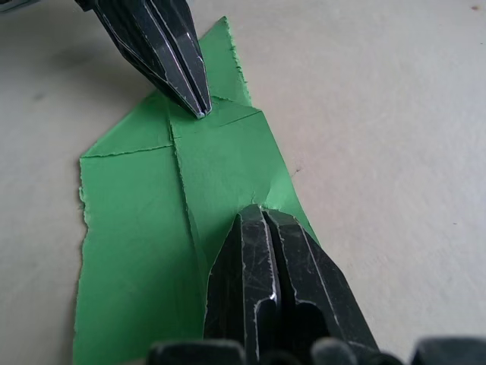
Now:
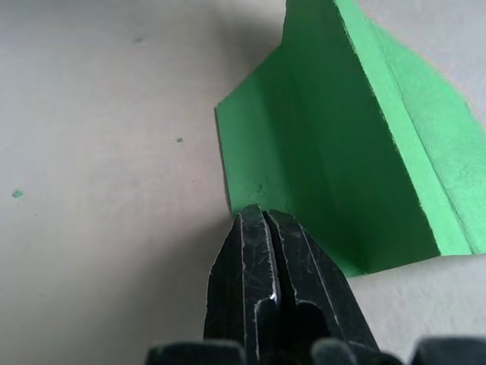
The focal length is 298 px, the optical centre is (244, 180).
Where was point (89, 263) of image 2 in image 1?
out of view
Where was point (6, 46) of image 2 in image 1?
out of view
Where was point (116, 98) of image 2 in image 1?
[19, 163]
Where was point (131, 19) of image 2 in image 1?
[35, 70]
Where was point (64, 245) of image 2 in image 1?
out of view
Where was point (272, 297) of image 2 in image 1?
on the gripper
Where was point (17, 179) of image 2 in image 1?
out of view
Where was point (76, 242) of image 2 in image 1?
out of view
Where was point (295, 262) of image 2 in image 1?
on the gripper
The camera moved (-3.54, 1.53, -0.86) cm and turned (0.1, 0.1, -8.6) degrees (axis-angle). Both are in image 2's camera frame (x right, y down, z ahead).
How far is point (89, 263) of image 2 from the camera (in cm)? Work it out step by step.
Match in image 1: out of view, so can't triangulate
Depth ~ 9.9 cm
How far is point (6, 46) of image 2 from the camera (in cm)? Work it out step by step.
Match in image 1: out of view, so can't triangulate
Depth ~ 13.8 cm
